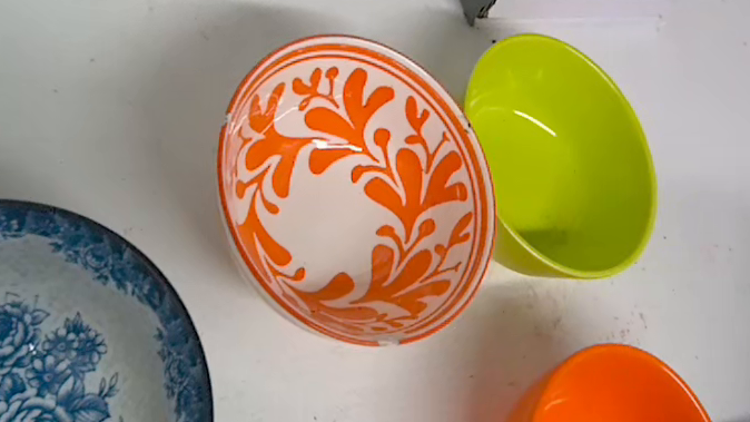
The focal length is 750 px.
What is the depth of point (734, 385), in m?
0.422
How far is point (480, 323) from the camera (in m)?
0.352
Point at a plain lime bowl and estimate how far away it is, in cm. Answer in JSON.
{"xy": [560, 133], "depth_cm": 39.2}
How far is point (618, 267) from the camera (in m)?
0.336
